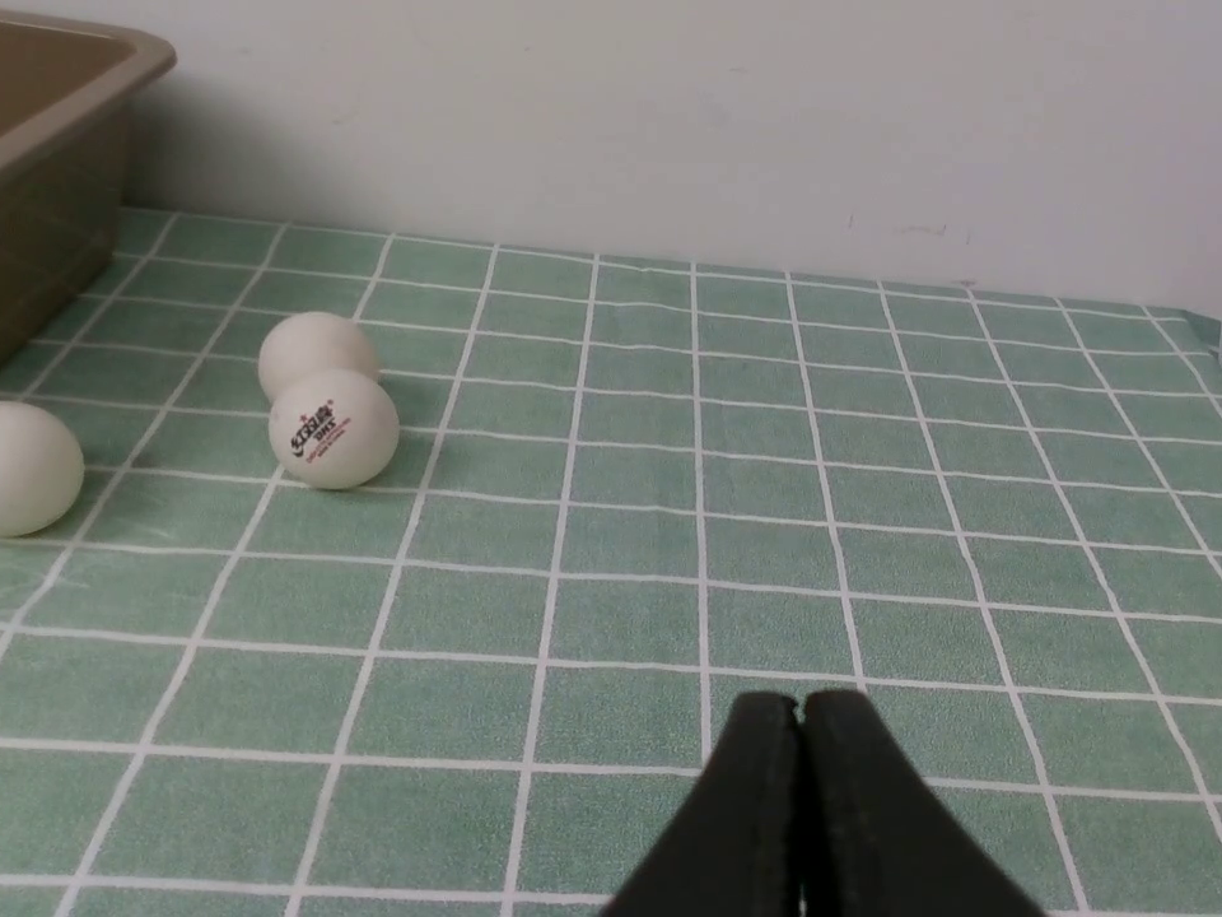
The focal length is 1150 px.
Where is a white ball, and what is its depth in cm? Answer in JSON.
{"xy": [5, 450], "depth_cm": 32.9}
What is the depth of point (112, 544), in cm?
34.9
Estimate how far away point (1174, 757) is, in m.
0.34
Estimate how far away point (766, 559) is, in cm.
38.5
